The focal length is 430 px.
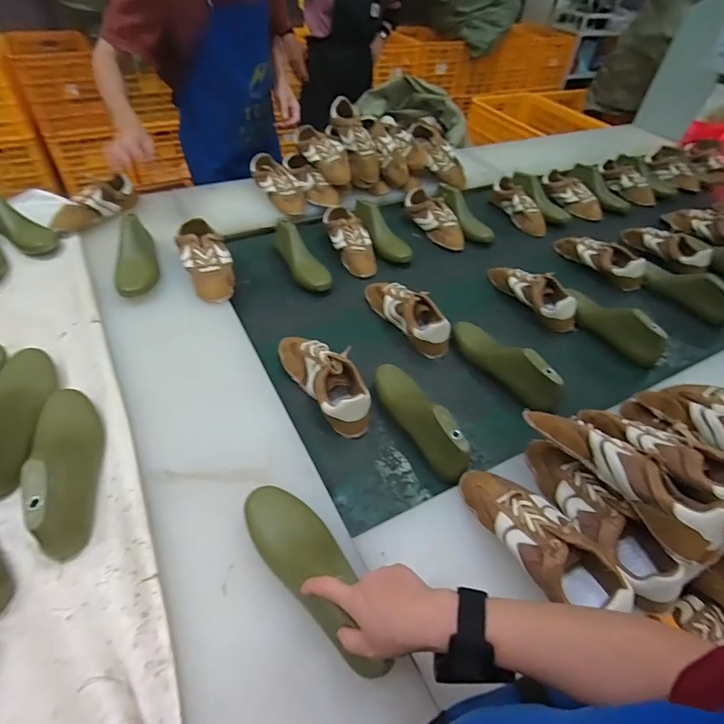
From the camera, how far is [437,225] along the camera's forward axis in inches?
46.57

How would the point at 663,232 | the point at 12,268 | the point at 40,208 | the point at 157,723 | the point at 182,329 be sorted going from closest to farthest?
the point at 157,723 → the point at 182,329 → the point at 12,268 → the point at 40,208 → the point at 663,232

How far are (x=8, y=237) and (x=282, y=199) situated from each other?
2.053ft

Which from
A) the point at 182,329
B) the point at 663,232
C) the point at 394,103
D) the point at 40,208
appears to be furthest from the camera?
the point at 394,103

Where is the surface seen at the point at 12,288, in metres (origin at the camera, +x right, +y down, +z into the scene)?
(-0.703, -0.147, 0.867)

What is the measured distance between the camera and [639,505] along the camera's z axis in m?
0.519

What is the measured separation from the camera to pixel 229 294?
0.891 m

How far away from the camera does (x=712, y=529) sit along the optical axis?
48.3 centimetres

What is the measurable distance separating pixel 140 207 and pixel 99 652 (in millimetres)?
1008

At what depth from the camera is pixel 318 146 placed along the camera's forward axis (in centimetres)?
119.7

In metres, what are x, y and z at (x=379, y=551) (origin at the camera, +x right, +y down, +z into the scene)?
(0.022, 0.245, 0.556)

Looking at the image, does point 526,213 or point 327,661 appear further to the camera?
point 526,213

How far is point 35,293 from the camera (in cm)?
85.9

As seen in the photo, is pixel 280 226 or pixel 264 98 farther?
pixel 264 98

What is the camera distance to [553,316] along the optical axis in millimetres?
910

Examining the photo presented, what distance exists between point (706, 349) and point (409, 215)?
2.667ft

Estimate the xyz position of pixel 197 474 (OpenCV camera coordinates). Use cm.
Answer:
(-22.9, 15.7, 59.9)

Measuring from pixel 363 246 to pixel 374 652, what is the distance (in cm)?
88.6

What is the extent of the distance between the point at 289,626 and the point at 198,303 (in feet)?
1.969

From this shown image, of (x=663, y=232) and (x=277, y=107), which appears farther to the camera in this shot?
(x=277, y=107)

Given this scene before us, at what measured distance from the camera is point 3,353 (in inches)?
28.24

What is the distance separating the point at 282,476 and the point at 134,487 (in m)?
0.196

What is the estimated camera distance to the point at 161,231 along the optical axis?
40.52 inches
